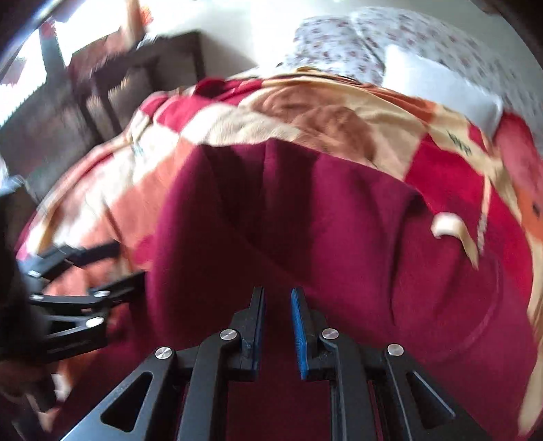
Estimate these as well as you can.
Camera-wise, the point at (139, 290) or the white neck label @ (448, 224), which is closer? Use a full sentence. Depth-wise, of the point at (139, 290) and the white neck label @ (448, 224), the nearer is the white neck label @ (448, 224).
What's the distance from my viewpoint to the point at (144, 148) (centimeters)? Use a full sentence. The z-distance from the camera to the point at (144, 148) is 26.4 cm.
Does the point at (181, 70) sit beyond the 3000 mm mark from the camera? No.
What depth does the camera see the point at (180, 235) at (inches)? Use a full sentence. From the viewpoint of this photo, the point at (180, 235) is 4.6 in away.
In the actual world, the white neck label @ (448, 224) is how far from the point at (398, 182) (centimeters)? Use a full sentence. The white neck label @ (448, 224) and the point at (398, 182) sit about 5.0 cm from each other.
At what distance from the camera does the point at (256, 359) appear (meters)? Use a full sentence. From the lens, the point at (256, 359) is about 0.064 m away.
